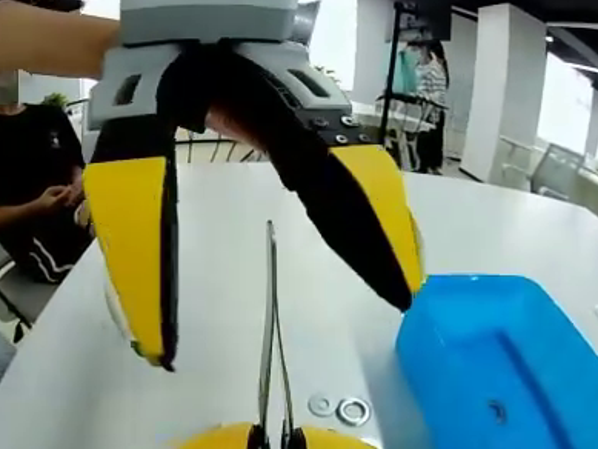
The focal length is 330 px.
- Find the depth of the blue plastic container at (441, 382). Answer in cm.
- 13.9 cm.
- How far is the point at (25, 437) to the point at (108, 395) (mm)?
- 63 mm.
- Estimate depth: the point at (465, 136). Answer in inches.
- 164.2 in.
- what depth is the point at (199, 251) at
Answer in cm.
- 30.0 cm.
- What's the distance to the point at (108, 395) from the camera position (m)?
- 0.144 m.
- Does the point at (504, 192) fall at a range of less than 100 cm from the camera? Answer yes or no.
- Yes.
